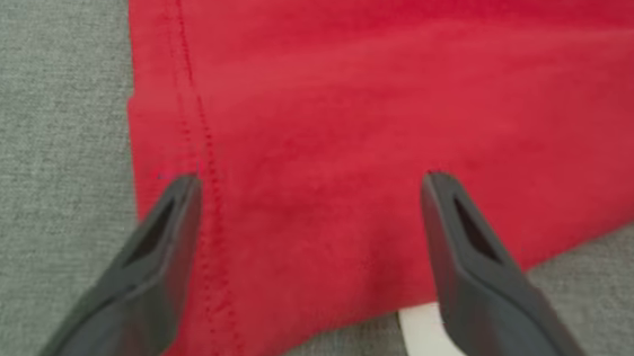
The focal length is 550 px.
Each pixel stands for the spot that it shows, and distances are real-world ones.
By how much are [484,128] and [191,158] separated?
0.088 meters

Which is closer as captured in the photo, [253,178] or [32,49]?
[253,178]

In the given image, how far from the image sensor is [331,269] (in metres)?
0.139

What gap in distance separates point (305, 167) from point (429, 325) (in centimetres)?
5.3

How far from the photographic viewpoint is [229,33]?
18.8cm

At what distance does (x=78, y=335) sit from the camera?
2.85 inches

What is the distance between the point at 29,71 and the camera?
0.174m

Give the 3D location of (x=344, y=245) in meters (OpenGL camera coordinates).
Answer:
(0.007, -0.018, -0.143)

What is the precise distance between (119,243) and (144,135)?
31mm

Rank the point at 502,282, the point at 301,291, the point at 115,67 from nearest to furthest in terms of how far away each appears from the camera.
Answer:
the point at 502,282 → the point at 301,291 → the point at 115,67

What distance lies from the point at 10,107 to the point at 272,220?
9.2cm

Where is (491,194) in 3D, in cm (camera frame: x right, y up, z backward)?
(4.9, -0.5, -15.5)

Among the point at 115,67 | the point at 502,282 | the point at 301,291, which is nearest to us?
the point at 502,282

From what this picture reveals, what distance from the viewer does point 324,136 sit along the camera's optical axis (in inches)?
6.23

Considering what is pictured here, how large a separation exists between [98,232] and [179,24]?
0.084m

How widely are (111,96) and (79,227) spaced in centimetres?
4.8

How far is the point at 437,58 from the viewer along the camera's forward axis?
0.185 m

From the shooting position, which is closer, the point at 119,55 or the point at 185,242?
the point at 185,242

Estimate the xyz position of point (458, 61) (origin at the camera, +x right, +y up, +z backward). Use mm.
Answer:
(47, 39, -185)

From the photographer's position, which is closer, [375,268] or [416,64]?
[375,268]

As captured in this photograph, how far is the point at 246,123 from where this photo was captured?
152 mm

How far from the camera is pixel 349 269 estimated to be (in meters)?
0.139

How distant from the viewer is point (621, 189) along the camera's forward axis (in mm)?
159
